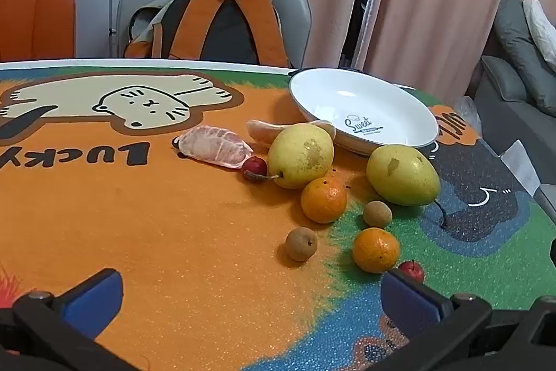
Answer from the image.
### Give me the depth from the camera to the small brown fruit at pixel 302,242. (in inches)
12.3

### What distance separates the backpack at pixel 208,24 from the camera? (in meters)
0.818

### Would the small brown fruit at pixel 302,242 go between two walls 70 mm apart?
yes

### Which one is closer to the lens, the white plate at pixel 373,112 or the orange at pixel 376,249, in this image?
orange

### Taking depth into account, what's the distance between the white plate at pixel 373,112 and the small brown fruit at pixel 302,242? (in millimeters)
307

